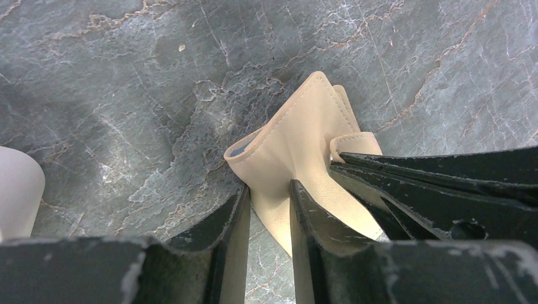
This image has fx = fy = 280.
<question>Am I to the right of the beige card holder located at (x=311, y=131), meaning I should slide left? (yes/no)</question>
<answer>no</answer>
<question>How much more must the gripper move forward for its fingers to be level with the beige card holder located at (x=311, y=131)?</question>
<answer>about 0.02 m</answer>
